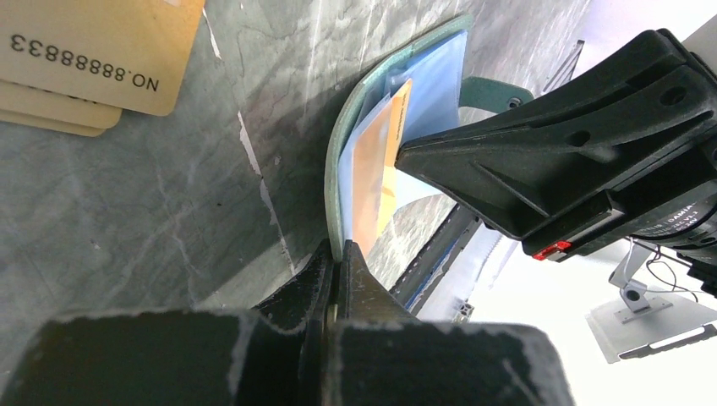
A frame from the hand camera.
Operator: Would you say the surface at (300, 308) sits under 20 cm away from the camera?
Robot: yes
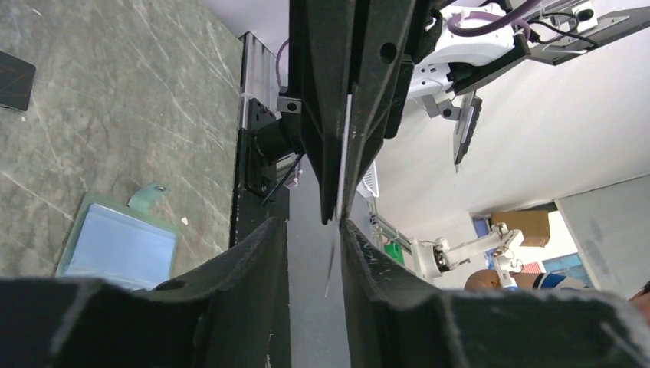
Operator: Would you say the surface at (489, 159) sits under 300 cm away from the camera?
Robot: yes
